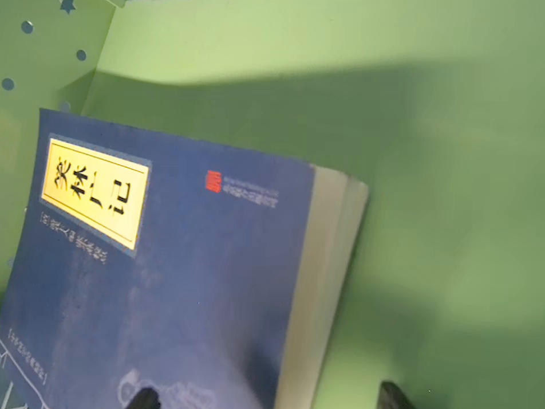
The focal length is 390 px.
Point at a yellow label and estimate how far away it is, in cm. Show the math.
Pixel: (93, 184)
Edges: (84, 221), (104, 153)
Span in pixels = sqrt((104 - 84)**2 + (221 - 153)**2) = 71 px
Physical span ~ 3.1 cm
Distance from the camera = focal length * physical span / span in pixels = 390 * 3.1 / 71 = 17.0 cm
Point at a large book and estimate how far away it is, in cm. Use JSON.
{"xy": [185, 253], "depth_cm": 12.7}
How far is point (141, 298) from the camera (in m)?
0.14
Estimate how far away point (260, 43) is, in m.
0.15
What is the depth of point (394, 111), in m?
0.12
